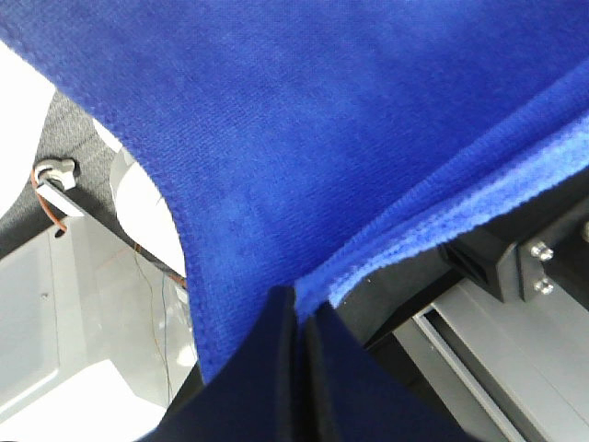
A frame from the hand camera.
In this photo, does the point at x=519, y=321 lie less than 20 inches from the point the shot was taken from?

yep

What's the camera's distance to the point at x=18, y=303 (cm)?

The distance between the lens and the point at x=18, y=303 is 79.4 centimetres.

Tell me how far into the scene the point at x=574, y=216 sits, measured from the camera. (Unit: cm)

The point at x=574, y=216 is at a depth of 21.4 centimetres.

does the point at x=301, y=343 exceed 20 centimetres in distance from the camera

nope

